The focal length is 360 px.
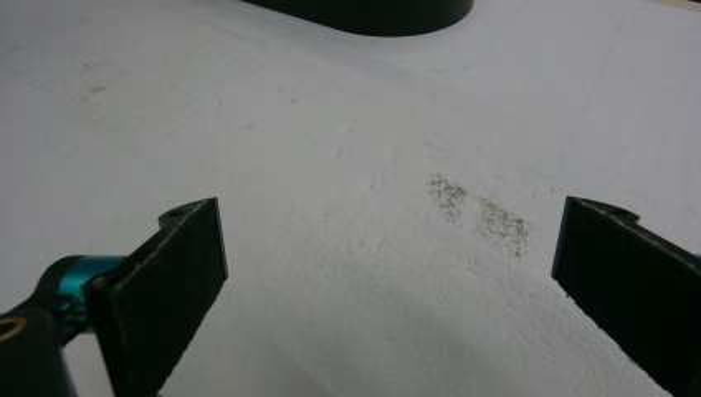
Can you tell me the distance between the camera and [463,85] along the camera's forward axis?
0.23 m

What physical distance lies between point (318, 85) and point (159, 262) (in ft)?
0.59

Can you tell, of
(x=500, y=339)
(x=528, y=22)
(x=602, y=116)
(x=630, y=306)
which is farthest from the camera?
(x=528, y=22)

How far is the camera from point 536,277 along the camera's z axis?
0.14 meters

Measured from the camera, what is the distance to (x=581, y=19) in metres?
0.28

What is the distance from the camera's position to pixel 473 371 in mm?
122

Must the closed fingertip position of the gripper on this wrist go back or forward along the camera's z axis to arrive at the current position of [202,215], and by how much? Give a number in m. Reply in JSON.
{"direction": "back", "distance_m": 0.029}

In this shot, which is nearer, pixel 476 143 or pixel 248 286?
pixel 248 286

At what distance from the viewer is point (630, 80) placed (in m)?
0.23

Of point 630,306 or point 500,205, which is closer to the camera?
point 630,306

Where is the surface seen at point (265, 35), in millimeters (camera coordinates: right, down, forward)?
(-63, -121, 267)

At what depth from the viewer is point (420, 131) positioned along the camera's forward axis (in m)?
0.20

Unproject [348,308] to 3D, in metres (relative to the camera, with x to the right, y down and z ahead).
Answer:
(-0.001, 0.042, 0.137)

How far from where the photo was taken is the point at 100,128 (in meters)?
0.20

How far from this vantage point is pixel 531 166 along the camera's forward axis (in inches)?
7.18

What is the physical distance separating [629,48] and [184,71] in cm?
30.9

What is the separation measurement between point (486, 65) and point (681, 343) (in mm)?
213

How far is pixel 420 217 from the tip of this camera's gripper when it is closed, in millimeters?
55

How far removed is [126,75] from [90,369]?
0.19 metres

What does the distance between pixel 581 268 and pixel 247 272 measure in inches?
4.55

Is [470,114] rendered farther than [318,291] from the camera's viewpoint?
Yes

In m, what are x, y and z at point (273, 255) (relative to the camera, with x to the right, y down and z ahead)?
(-0.032, 0.024, 0.151)

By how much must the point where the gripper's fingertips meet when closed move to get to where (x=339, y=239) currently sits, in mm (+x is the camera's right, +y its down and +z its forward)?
(-13, 11, 44)

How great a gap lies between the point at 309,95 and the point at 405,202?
3.85 inches

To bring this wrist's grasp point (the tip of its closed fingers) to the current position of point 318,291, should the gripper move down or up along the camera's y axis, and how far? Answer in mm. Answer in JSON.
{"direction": "down", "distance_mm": 30}

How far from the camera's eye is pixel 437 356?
125 mm

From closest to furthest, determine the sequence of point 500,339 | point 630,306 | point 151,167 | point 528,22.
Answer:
point 630,306 < point 500,339 < point 151,167 < point 528,22
